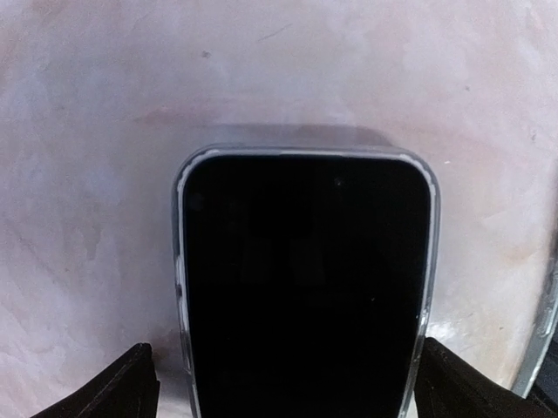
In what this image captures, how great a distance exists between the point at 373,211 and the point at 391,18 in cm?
6.8

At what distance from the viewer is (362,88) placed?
0.090 meters

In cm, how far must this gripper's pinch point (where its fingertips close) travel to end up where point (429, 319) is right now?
5.3

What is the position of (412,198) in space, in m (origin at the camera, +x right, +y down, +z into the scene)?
(0.037, -0.003, 0.081)

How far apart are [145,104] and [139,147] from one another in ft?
0.047

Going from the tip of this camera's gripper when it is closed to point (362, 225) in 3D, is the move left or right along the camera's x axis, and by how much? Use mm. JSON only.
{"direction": "right", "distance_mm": 21}

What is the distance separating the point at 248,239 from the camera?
0.271ft

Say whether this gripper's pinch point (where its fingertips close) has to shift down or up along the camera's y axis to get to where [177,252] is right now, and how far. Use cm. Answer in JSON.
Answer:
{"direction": "up", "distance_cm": 3.8}

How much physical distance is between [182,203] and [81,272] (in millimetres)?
52

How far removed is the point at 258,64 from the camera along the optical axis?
8.9 cm

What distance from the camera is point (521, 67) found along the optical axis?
0.089m

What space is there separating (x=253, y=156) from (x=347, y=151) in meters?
0.026

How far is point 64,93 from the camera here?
0.088 meters

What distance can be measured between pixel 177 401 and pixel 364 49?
143 mm

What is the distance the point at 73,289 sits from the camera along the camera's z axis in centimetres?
9.4

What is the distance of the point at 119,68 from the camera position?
8.8cm

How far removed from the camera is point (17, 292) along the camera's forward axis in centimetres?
9.4

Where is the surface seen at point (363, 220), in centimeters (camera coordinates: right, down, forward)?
(2.3, 0.3, 8.2)

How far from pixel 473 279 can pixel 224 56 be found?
11.5 centimetres

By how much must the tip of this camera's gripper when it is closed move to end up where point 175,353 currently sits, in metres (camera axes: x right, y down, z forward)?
(-0.038, 0.000, 0.002)

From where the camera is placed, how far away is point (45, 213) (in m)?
0.092

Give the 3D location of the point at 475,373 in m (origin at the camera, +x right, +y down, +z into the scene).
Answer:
(0.054, 0.045, 0.064)
